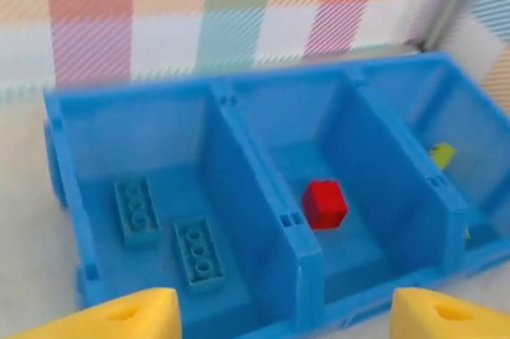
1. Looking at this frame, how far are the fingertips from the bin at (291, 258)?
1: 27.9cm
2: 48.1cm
1
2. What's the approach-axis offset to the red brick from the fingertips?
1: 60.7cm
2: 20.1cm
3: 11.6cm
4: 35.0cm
4
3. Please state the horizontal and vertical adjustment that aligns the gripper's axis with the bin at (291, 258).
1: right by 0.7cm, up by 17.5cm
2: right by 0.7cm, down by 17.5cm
2
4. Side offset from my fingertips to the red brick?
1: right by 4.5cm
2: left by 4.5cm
1
